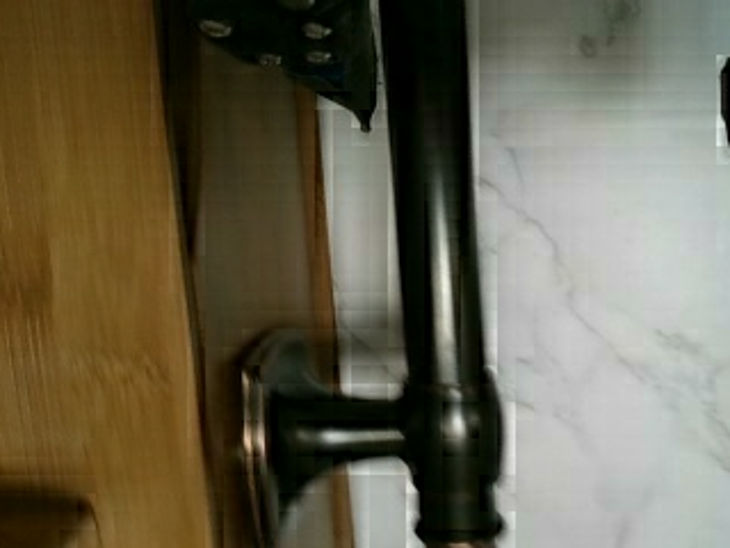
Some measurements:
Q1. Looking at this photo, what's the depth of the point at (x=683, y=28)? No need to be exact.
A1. 23 cm.

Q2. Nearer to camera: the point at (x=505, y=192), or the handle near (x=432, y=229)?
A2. The handle near (x=432, y=229).

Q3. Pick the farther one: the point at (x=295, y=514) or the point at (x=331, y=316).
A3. The point at (x=331, y=316).

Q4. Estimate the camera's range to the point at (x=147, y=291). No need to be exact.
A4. 14 cm.

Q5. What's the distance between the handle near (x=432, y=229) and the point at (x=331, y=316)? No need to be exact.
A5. 9 cm.

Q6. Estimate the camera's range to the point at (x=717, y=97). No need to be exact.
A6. 23 cm.

